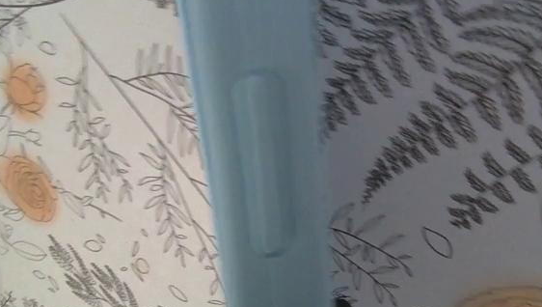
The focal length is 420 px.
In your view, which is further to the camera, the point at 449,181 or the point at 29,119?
the point at 29,119

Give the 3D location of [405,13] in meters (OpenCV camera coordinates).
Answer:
(0.029, -0.030, 0.088)

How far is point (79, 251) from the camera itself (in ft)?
0.529

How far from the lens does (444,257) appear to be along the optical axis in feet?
0.319

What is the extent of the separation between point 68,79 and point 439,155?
0.116 metres

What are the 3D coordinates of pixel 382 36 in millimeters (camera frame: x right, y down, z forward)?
(25, -26, 92)

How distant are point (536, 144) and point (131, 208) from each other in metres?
0.120

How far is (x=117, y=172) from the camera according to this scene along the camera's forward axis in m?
0.140

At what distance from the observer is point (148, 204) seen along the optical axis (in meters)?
0.138

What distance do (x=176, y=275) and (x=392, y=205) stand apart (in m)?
0.080

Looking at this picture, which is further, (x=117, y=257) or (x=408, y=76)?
(x=117, y=257)

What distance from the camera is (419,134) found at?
0.305ft

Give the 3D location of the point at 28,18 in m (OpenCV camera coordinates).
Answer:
(-0.078, -0.043, 0.139)

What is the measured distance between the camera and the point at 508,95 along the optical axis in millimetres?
83

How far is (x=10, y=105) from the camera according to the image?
0.156 metres

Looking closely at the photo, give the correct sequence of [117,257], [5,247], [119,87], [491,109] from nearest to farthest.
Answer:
[491,109] < [119,87] < [117,257] < [5,247]

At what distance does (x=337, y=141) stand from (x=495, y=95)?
0.120ft

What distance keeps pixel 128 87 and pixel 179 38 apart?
0.98 inches

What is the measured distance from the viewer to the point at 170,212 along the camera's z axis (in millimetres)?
134

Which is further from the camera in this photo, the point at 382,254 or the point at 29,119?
the point at 29,119

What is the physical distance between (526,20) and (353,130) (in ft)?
0.137

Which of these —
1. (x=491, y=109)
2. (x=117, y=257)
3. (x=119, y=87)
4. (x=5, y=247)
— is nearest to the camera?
(x=491, y=109)

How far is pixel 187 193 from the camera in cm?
12.9
